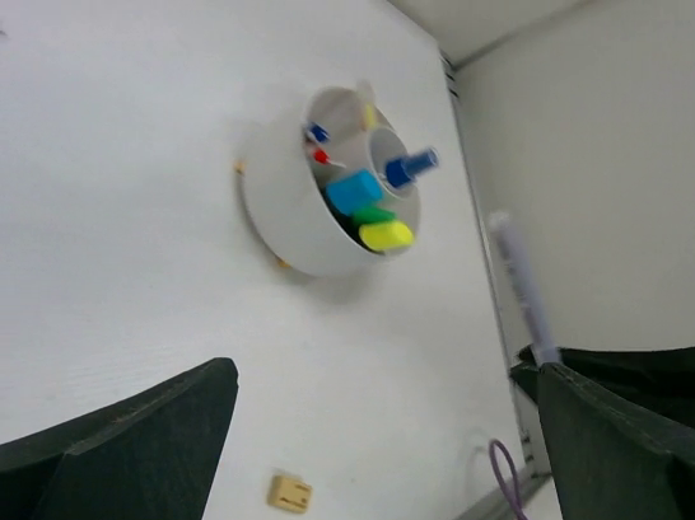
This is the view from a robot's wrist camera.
Find the depth of the small beige eraser seen at (289, 495). A rough figure will do. Answer: 38 cm
Does the small beige eraser seen at (289, 495) appear on the right-hand side relative to the gripper? Write 1 for yes and 0 for no. Answer: 0
